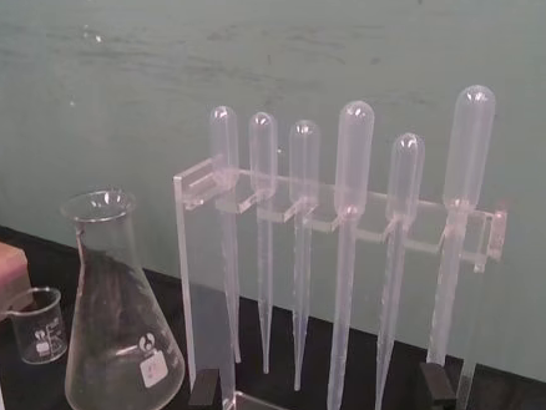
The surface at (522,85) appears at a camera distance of 53 cm.
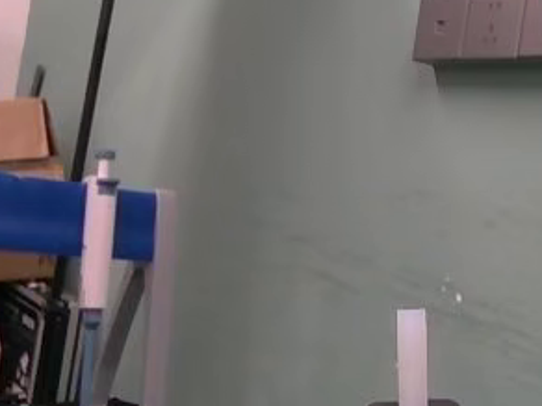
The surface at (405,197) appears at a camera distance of 97 cm.
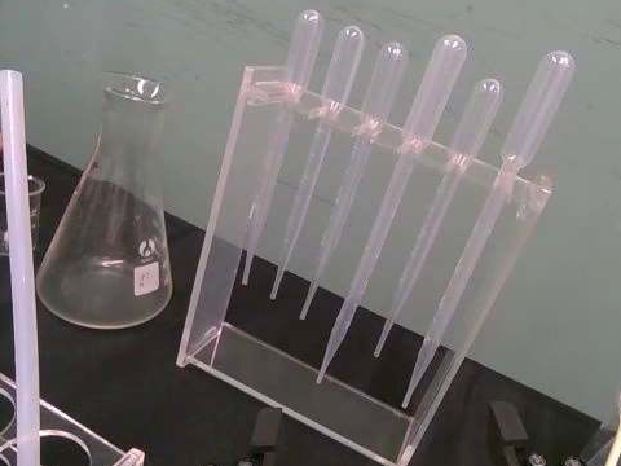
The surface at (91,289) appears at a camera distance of 32 cm.
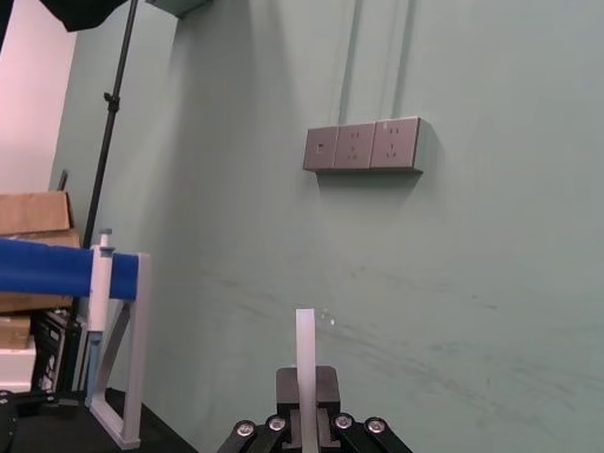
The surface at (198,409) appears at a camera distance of 117 cm.
